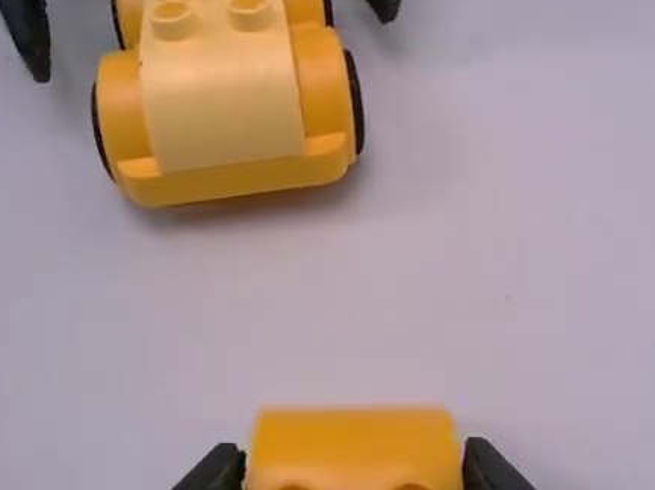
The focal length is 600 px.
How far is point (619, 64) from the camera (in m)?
0.183
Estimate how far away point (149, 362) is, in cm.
12.3
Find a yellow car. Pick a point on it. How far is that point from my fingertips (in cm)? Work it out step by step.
Where the fingertips would meet: at (354, 474), depth: about 9.5 cm
Yellow car: at (229, 97), depth: about 12.3 cm
Ahead = object depth - fingertip depth = 12.3 - 9.5 = 2.8 cm
Right of the fingertips: about -2.6 cm
Down from the fingertips: about -6.8 cm
Distance = sqrt(ahead^2 + right^2 + down^2) = sqrt(2.8^2 + (-2.6)^2 + (-6.8)^2) = 7.8 cm
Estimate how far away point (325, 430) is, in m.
0.092
